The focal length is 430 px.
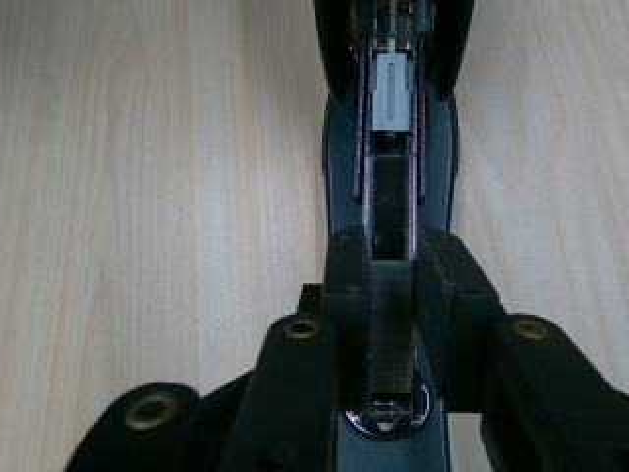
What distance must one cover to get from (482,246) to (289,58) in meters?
0.121

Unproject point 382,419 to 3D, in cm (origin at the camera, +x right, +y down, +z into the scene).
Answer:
(1.9, 5.2, 11.9)

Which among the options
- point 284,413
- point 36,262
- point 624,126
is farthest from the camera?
point 36,262

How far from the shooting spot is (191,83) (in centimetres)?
20.2

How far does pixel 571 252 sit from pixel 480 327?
10.7 centimetres

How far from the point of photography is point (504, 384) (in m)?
0.063

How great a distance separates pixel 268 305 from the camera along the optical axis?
0.548ft

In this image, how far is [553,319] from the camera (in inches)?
5.85

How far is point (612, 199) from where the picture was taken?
15.7 cm

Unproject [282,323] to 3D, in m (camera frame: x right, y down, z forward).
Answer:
(-0.005, 0.015, 0.074)

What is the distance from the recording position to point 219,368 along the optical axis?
16.3 cm

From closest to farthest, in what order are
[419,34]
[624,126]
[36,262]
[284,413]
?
[284,413] < [419,34] < [624,126] < [36,262]

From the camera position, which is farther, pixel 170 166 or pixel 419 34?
pixel 170 166

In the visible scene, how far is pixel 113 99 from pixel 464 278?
0.622ft

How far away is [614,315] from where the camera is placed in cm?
14.6

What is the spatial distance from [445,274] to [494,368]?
0.76 inches

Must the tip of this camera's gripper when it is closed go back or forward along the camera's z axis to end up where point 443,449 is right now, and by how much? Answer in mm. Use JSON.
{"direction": "forward", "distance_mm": 19}

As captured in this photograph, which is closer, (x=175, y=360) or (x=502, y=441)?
(x=502, y=441)

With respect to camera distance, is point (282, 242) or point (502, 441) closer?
point (502, 441)

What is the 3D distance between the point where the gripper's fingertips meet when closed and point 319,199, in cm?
7.0

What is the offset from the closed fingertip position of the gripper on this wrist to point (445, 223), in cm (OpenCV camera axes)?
(3.1, -1.1, 5.0)

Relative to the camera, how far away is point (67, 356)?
17.4 centimetres

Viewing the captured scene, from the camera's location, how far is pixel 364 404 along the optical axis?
8.1cm

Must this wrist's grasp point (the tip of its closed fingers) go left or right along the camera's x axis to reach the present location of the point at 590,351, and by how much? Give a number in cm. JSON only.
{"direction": "right", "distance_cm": 8.0}

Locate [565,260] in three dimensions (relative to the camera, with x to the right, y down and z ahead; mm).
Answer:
(95, 9, 154)

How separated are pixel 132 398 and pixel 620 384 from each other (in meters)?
0.156

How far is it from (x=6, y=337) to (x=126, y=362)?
0.052 metres
